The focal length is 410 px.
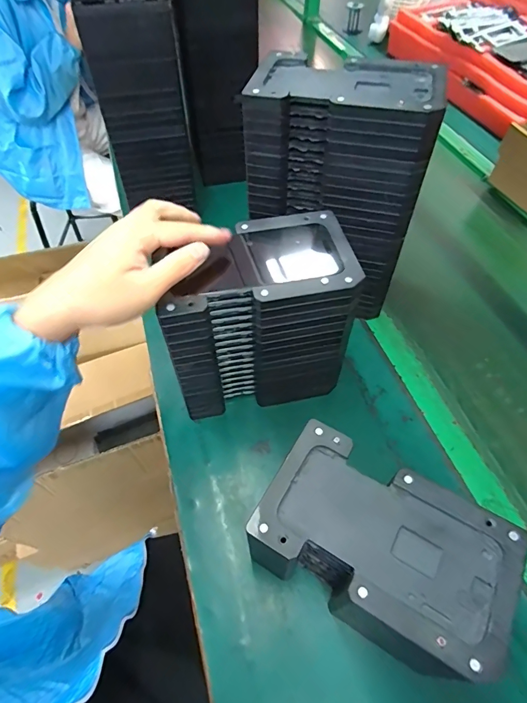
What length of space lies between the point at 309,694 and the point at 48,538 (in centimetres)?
69.1

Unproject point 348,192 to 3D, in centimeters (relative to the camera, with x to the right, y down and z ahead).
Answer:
(9.4, -17.5, 44.6)

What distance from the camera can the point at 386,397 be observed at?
1.682ft

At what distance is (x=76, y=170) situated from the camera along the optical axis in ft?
4.064

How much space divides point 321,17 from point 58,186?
1135 millimetres

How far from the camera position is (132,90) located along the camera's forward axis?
0.551m

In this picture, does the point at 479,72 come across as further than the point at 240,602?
Yes

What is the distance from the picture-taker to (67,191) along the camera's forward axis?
126.8 cm

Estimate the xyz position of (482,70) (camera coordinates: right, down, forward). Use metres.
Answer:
(0.493, -0.633, 0.915)

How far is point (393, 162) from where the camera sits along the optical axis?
1.338 feet

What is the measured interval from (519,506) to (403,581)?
0.219m

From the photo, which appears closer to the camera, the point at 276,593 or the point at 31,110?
the point at 276,593

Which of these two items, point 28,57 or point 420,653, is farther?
point 28,57

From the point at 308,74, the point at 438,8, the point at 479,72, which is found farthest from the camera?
the point at 438,8

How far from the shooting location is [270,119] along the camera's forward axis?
1.311 feet

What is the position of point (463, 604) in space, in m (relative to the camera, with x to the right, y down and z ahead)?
(0.141, 0.179, 0.287)

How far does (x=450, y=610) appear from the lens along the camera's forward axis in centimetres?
28.5

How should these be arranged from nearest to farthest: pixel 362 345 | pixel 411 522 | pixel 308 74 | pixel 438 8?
pixel 411 522, pixel 308 74, pixel 362 345, pixel 438 8

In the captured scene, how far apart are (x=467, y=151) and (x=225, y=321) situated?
2.528 ft

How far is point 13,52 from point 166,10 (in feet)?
2.898

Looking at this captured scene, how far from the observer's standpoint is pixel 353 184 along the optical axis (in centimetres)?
43.8

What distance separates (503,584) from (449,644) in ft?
0.201

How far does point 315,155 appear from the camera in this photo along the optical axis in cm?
44.1
